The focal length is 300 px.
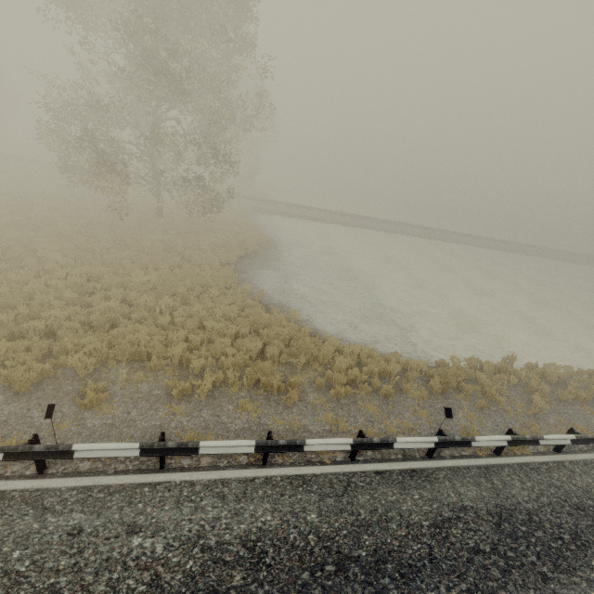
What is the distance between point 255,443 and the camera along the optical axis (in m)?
5.61

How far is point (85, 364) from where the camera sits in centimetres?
765

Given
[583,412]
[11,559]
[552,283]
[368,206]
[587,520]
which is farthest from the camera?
[368,206]

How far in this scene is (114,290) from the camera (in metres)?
10.9

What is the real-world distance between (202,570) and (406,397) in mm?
6767

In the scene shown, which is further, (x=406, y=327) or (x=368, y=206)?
(x=368, y=206)

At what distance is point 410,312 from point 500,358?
4.59 m

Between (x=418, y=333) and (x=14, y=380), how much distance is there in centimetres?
1425

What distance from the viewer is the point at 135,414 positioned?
6832 millimetres

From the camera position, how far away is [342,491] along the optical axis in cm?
590

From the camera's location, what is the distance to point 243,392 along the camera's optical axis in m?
8.07

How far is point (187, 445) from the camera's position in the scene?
17.5ft

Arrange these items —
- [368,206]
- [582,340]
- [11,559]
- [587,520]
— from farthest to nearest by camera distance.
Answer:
[368,206]
[582,340]
[587,520]
[11,559]

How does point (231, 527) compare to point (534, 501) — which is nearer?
point (231, 527)

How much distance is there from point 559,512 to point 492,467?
1.30 metres

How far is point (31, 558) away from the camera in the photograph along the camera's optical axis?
4180 millimetres

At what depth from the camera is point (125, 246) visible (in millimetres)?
15344

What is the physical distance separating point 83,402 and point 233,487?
3.90 m
